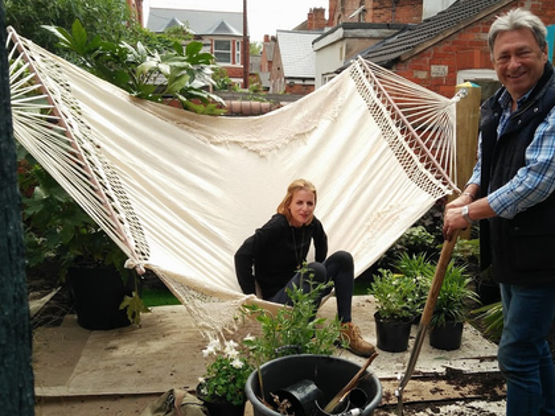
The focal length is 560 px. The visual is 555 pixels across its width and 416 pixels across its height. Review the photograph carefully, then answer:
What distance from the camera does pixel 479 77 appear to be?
16.6 feet

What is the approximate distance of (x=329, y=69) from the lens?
417 inches

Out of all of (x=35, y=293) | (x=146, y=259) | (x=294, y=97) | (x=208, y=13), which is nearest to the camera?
(x=146, y=259)

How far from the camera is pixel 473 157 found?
373 centimetres

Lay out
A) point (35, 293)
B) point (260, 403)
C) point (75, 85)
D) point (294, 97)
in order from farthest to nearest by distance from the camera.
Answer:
point (294, 97) → point (35, 293) → point (75, 85) → point (260, 403)

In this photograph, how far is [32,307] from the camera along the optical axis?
3049 millimetres

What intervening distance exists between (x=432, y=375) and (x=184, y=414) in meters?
1.07

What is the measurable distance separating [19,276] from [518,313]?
4.59 feet

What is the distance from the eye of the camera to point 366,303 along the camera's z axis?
130 inches

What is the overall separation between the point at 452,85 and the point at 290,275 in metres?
3.36

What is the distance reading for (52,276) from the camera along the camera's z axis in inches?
142

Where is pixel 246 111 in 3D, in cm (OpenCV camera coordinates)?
(-33, -106, 620)

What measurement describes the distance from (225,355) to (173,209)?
2.86ft

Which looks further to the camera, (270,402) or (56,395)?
(56,395)

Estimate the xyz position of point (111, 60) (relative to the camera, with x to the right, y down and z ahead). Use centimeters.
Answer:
(-85, -77, 298)

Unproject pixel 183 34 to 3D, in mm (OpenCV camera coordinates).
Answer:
(-1755, -3236, 10680)

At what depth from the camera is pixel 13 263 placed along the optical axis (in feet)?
1.54

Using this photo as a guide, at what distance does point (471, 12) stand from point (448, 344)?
393 centimetres

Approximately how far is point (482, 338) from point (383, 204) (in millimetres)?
843

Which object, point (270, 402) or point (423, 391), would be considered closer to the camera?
point (270, 402)

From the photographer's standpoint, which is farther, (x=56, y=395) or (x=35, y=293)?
(x=35, y=293)

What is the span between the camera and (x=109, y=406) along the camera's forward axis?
7.21 feet

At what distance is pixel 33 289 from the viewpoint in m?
3.42
